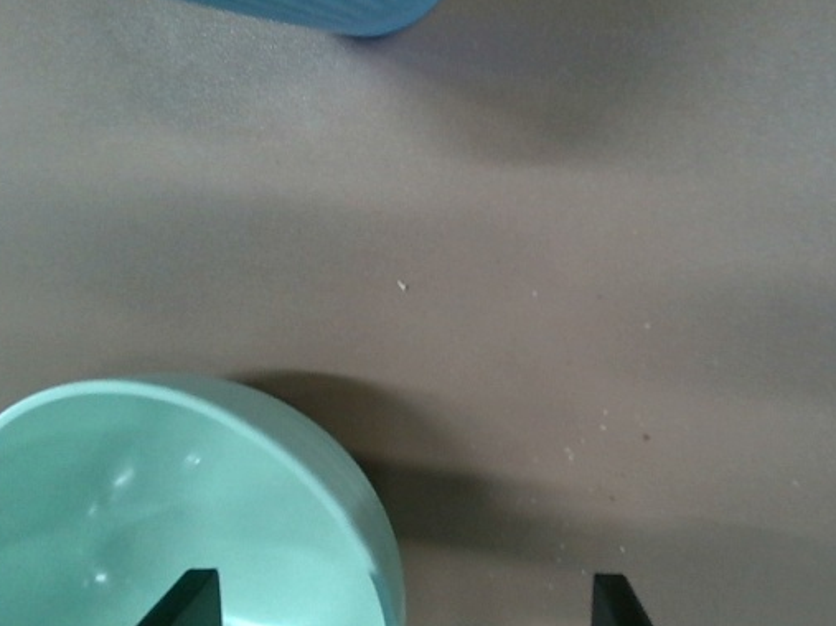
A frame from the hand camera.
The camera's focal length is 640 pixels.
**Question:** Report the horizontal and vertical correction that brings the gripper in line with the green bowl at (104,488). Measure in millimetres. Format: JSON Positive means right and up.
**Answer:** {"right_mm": -108, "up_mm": 8}

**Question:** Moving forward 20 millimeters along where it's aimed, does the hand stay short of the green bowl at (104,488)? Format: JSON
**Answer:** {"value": true}

